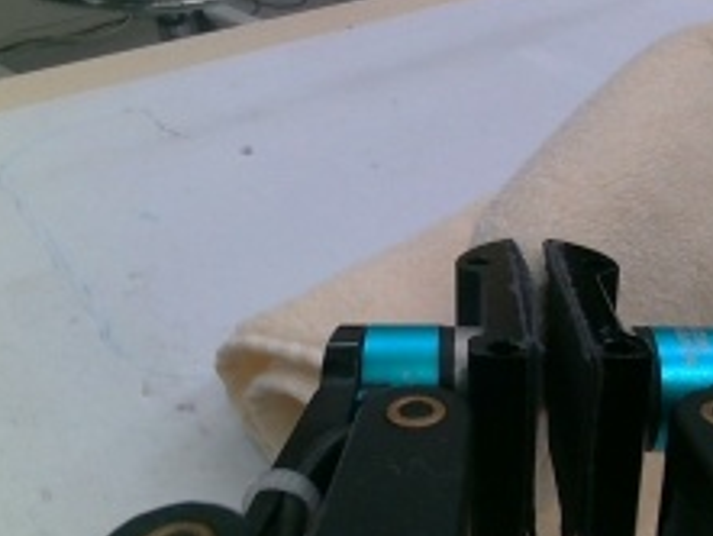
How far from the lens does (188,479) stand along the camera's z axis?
7.84 inches

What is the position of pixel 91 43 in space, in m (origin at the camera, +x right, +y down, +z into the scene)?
(-0.689, -0.594, 1.972)

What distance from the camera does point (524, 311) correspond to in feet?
0.289

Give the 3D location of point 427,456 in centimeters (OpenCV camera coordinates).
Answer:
(0.7, 1.7, 6.4)

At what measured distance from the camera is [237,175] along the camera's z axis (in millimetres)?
313

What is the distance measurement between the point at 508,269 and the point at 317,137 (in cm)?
24.8

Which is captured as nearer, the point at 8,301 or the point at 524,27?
the point at 8,301

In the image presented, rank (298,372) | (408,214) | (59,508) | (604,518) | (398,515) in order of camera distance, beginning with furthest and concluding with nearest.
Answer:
(408,214), (59,508), (298,372), (604,518), (398,515)

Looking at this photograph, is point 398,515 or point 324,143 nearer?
point 398,515

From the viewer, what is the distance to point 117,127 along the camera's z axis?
34.4 centimetres

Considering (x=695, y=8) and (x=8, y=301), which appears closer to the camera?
(x=8, y=301)

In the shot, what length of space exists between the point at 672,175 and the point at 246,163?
0.648 feet

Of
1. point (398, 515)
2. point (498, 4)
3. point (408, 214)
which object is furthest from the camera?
point (498, 4)

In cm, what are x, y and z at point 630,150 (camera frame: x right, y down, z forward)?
(7.0, -3.0, 17.0)

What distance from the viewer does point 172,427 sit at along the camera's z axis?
21.2 centimetres

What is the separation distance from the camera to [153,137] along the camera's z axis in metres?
0.338

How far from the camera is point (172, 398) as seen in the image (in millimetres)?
220

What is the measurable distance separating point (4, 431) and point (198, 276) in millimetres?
78

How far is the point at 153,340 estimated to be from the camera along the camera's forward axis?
23.9 cm

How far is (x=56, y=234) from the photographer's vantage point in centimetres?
28.2

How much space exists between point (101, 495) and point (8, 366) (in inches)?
2.40

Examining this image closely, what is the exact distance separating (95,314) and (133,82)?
175 mm

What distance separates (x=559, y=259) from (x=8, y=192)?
26.5 cm
